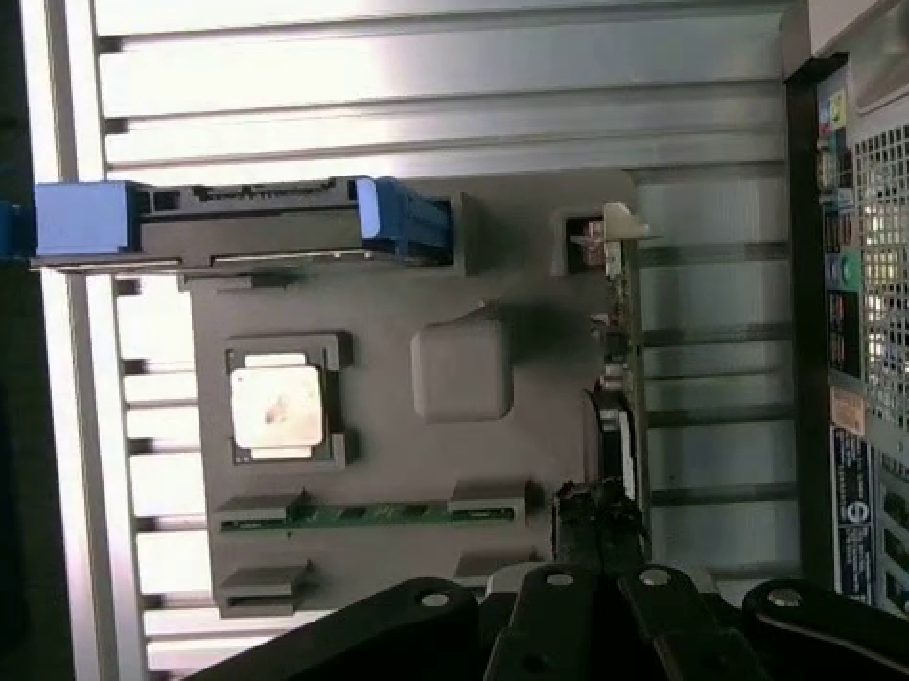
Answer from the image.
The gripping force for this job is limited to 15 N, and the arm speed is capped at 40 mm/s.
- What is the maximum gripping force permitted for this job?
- The maximum permitted gripping force is 15 N.
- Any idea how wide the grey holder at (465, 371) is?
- 29 mm
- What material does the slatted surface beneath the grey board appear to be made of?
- The slatted surface appears to be made of metal.
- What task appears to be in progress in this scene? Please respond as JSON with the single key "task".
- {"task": "assembling or disassembling computer components on a grey mock board"}
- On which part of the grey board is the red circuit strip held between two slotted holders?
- The strip is green, not red; it is held on the lower part of the board.
